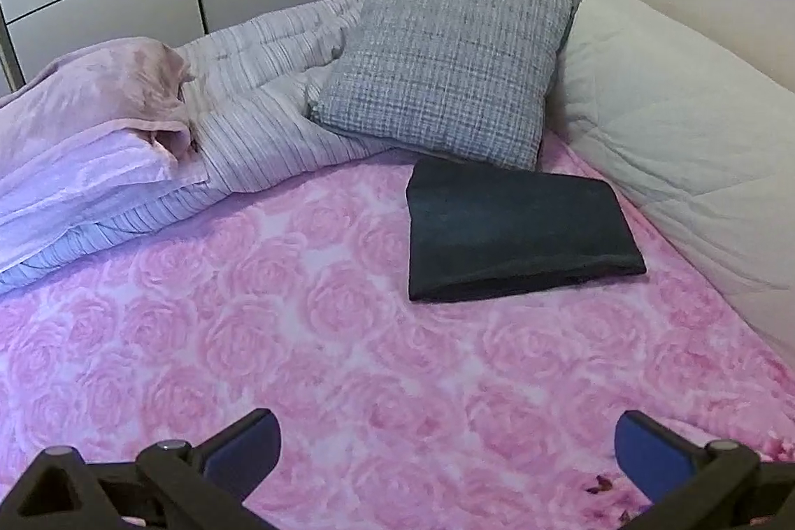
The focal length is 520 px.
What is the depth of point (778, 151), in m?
0.597
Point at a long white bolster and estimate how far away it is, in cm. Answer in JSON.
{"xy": [764, 174], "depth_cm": 61.7}
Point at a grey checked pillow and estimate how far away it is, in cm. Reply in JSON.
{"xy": [451, 60], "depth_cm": 83.5}
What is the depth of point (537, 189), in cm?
82.9
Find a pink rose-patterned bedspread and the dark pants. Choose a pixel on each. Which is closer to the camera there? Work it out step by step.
Pink rose-patterned bedspread: pixel (295, 349), depth ≈ 66.3 cm
Dark pants: pixel (520, 229), depth ≈ 76.3 cm
Comparison: 66.3 < 76.3
Closer: pink rose-patterned bedspread
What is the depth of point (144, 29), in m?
1.679
